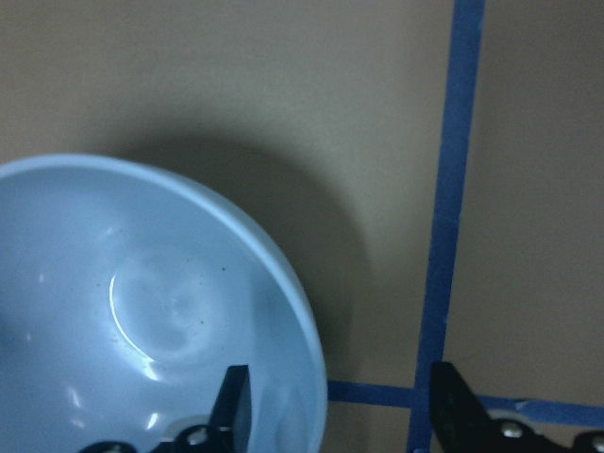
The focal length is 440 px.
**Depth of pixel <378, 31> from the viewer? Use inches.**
around 6.1 in

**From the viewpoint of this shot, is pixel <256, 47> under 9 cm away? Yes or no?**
no

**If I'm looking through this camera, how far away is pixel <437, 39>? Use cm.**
around 15.3 cm

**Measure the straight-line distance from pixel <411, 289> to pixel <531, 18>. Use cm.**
around 10.5 cm

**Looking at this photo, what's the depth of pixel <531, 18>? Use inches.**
around 5.8 in

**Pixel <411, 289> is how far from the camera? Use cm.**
around 17.3 cm

